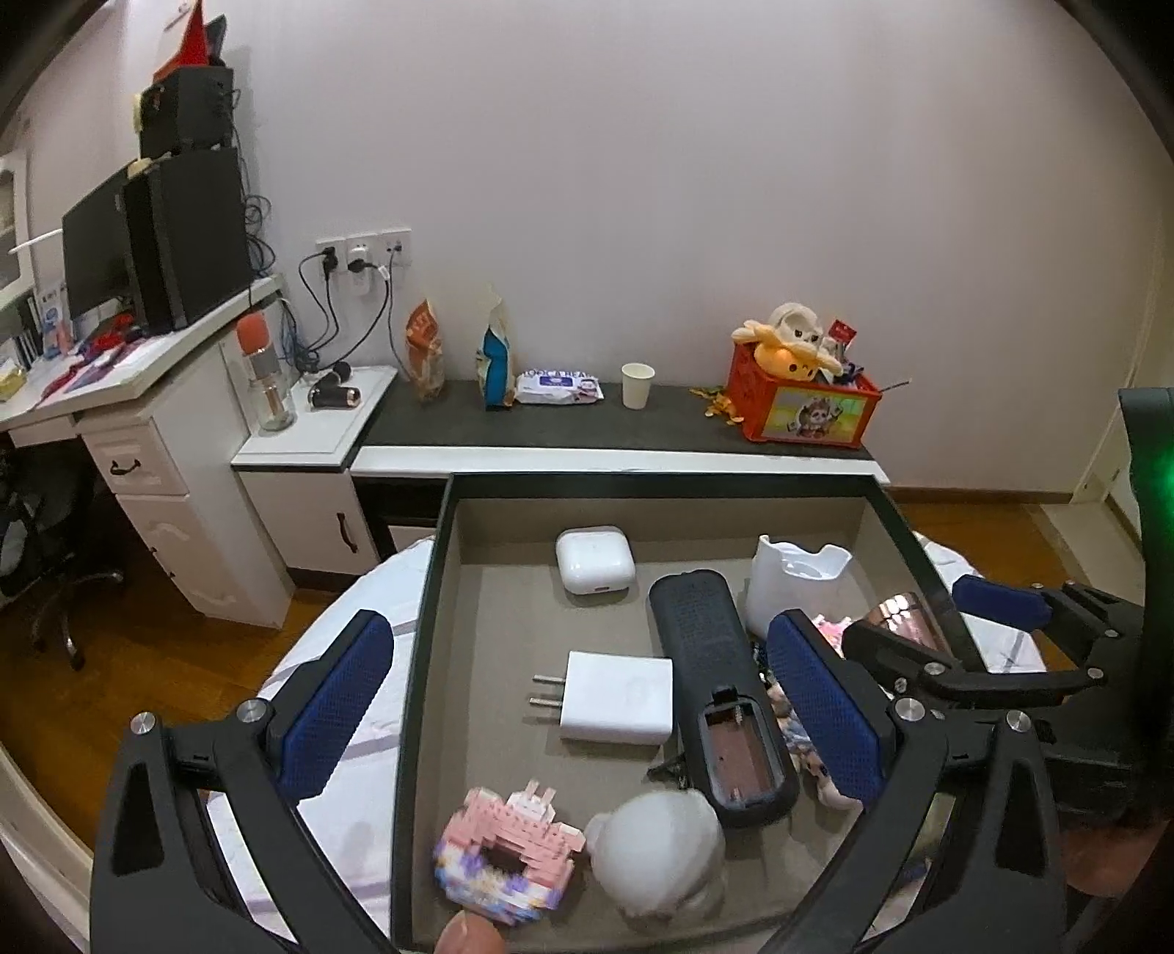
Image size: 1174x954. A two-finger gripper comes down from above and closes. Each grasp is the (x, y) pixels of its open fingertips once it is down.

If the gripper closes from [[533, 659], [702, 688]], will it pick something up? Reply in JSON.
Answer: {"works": false, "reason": "blocked"}

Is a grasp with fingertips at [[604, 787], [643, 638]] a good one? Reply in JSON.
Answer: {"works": true}

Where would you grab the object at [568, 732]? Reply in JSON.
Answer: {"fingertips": [[609, 765], [619, 653]]}

